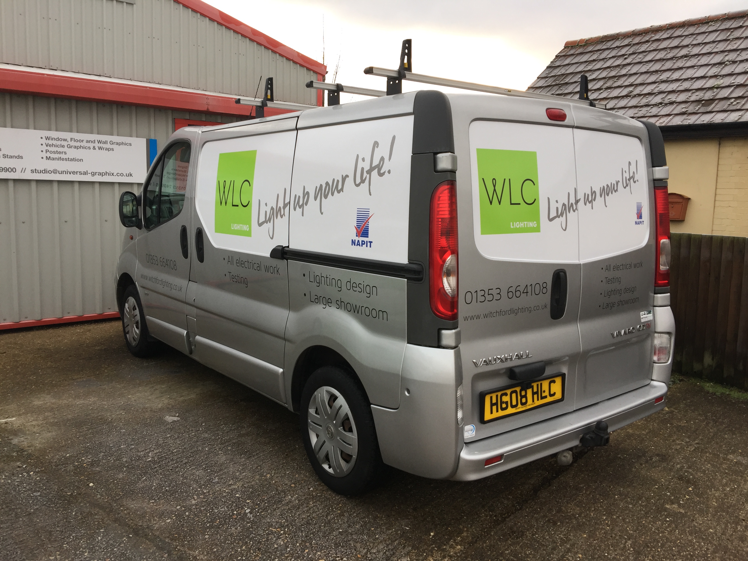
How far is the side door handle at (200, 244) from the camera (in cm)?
403.5
